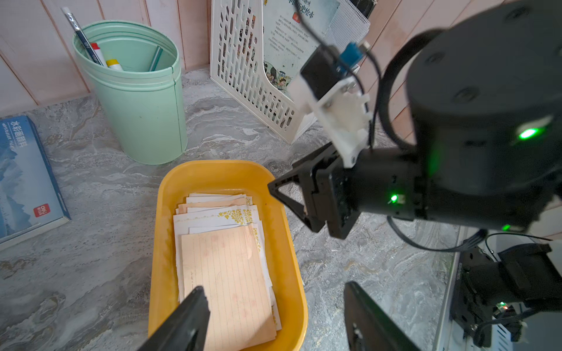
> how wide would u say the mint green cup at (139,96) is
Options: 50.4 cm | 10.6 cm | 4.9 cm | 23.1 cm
10.6 cm
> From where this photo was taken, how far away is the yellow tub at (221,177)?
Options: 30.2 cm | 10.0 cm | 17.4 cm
30.2 cm
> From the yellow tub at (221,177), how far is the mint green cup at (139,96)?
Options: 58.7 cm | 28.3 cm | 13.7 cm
13.7 cm
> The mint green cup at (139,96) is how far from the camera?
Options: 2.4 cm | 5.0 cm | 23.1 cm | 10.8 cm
23.1 cm
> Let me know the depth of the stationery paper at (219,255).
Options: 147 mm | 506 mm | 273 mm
273 mm
